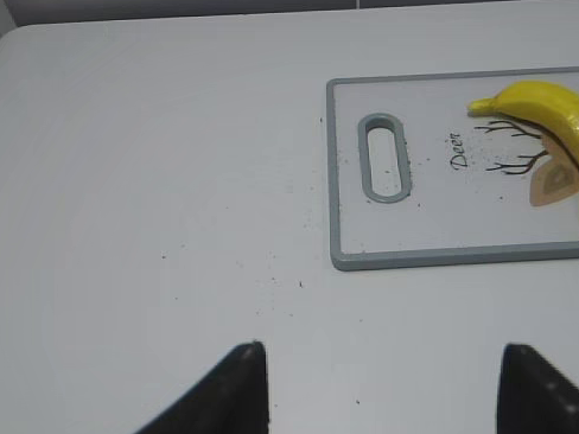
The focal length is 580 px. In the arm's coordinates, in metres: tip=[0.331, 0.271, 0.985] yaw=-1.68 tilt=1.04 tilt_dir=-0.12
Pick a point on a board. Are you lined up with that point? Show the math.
Board: pixel (464, 233)
Where the gripper would land if lowered vertically: below the image
Offset right in the image ≈ 0.072 m
Offset up in the image ≈ 0.223 m
Image right, in the arm's axes = (cos(yaw), sin(yaw)) = (cos(-1.68), sin(-1.68)) = (-0.109, -0.994)
Image up, in the arm's axes = (-sin(yaw), cos(yaw)) = (0.994, -0.109)
Move = offset right × image right + offset up × image up = 0.072 × (-0.109, -0.994) + 0.223 × (0.994, -0.109) = (0.214, -0.096) m
Target = tip + move = (0.331, 0.271) + (0.214, -0.096) = (0.545, 0.175) m
Length of the move = √(0.214² + (-0.096)²) = 0.235 m
Lined up (within 0.02 m)? 0.235 ≥ 0.02, so no
